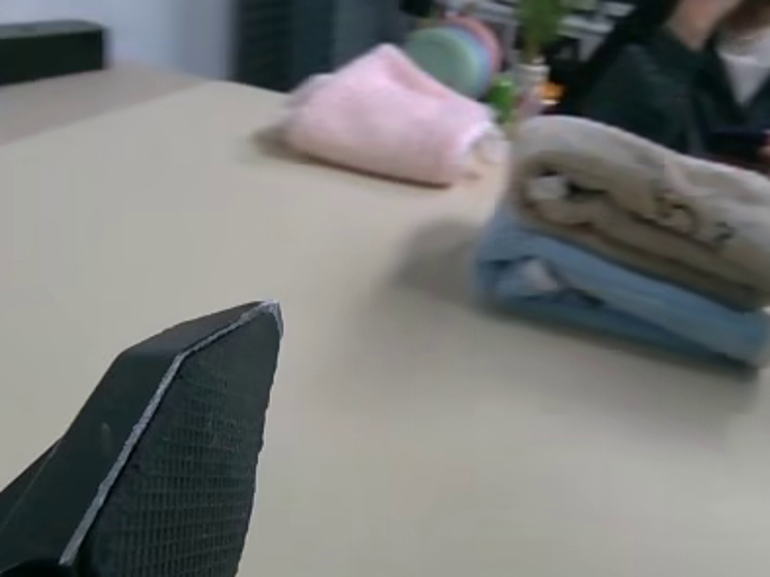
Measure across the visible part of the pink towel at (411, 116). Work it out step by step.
True size ≈ 14.9 cm
Edge pixels: (300, 89), (486, 135)
Apparent size = √((486 − 300)² + (135 − 89)²) = 192 px
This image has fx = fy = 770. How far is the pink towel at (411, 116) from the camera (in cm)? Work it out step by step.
Distance = focal length × true size ÷ apparent size = 770 × 14.9 ÷ 192 = 59.8 cm
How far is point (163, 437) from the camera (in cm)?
6.8
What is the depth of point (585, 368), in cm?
35.4
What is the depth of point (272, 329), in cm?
10.0
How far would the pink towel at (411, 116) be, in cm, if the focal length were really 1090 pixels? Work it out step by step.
Distance = focal length × true size ÷ apparent size = 1090 × 14.9 ÷ 192 = 84.6 cm
